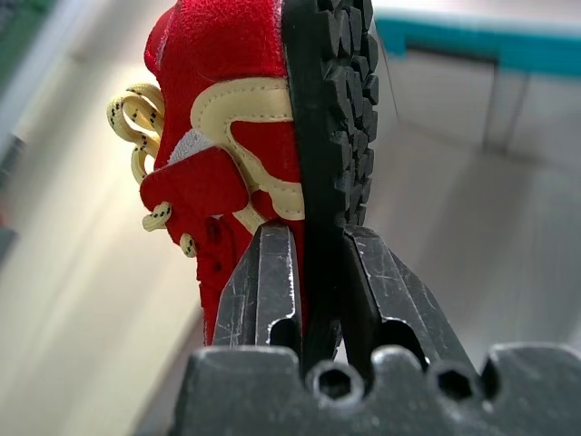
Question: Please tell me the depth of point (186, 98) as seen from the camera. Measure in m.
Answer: Depth: 0.089 m.

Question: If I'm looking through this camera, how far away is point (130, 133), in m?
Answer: The camera is 0.113 m from point (130, 133).

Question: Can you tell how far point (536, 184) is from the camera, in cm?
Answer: That's 17.2 cm.

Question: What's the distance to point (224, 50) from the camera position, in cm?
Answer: The camera is 7.7 cm from point (224, 50).

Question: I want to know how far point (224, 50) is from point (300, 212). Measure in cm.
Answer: Best guess: 4.0 cm.

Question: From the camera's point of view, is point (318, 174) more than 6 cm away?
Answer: Yes

